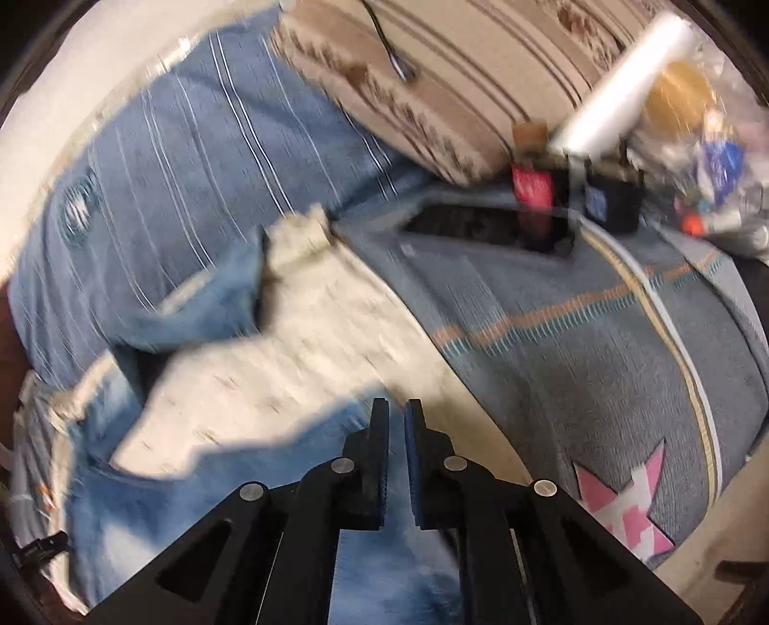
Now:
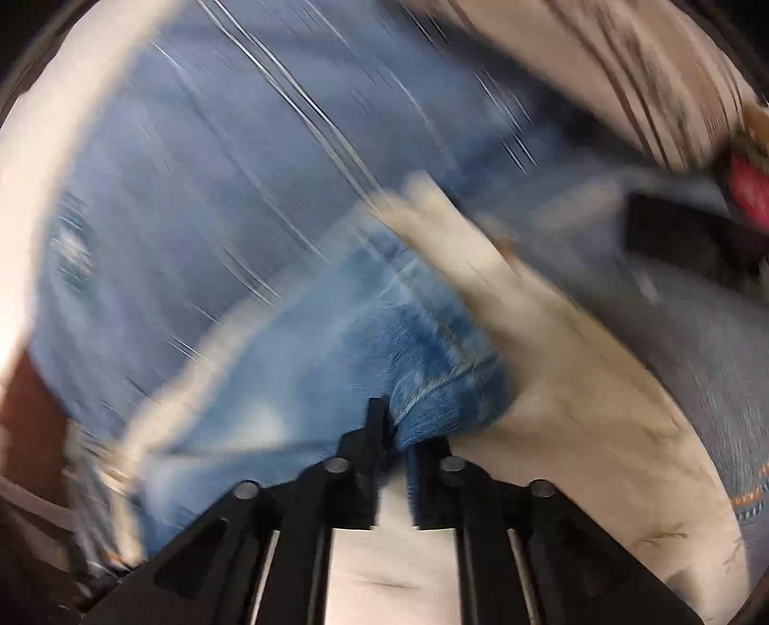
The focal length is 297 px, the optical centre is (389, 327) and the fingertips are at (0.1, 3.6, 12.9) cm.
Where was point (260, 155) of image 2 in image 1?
[223, 173]
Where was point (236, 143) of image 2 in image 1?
[210, 161]
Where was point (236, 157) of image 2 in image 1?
[209, 171]
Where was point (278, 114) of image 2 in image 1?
[239, 148]
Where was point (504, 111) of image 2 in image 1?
[374, 162]
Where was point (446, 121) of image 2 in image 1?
[336, 168]
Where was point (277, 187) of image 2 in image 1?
[229, 195]
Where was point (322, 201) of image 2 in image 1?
[254, 210]
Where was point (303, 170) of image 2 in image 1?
[247, 188]
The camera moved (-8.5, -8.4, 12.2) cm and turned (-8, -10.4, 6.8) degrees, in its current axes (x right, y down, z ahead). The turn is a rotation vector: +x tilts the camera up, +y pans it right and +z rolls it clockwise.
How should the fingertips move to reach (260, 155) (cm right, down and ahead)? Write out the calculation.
In image 1: (223, 173)
Lens distortion: too large to triangulate
Depth by eye ~ 22.2 cm
Right of the camera ~ -11.9 cm
Down from the camera ~ -16.0 cm
Offset = (right, down, depth) - fingertips = (-11.9, -16.0, 22.2) - (0.1, 3.6, 12.9) = (-12.0, -19.6, 9.3) cm
Between the fingers? no
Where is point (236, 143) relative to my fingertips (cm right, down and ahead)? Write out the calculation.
In image 1: (210, 161)
Lens distortion: too large to triangulate
Depth by eye ~ 21.1 cm
Right of the camera ~ -14.3 cm
Down from the camera ~ -17.4 cm
Offset = (right, down, depth) - fingertips = (-14.3, -17.4, 21.1) - (0.1, 3.6, 12.9) = (-14.4, -21.0, 8.2) cm
Between the fingers? no
